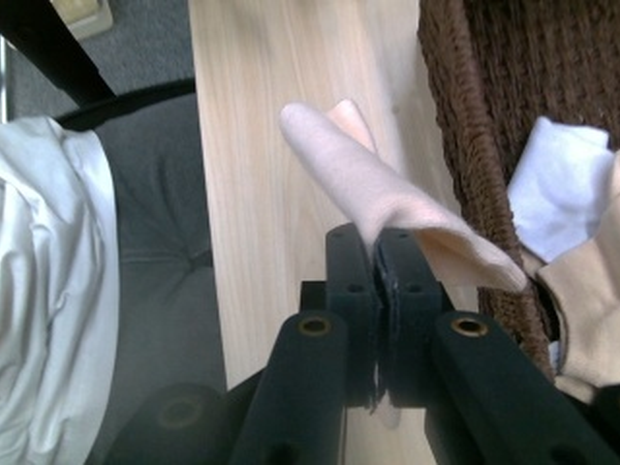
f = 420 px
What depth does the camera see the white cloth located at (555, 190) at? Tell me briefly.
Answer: The white cloth located at (555, 190) lies at roughly 244 millimetres from the camera.
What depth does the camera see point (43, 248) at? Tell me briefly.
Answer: Point (43, 248) lies at roughly 337 millimetres from the camera.
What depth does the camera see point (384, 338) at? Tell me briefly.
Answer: Point (384, 338) lies at roughly 83 millimetres from the camera.
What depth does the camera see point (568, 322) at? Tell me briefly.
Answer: Point (568, 322) lies at roughly 228 millimetres from the camera.
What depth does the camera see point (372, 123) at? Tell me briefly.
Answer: Point (372, 123) lies at roughly 305 millimetres from the camera.
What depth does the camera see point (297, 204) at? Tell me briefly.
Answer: Point (297, 204) lies at roughly 305 millimetres from the camera.
